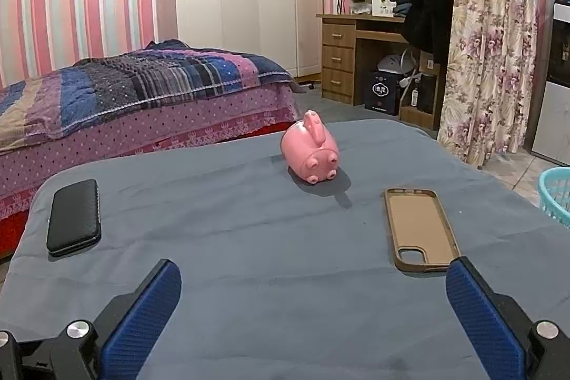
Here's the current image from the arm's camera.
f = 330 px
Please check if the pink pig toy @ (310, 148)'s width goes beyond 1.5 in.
Yes
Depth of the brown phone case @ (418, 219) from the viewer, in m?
Approximately 0.383 m
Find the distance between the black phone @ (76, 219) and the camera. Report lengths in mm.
Approximately 345 mm
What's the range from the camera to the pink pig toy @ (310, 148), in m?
Approximately 0.445 m
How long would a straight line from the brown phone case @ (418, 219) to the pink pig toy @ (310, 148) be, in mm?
Approximately 172 mm
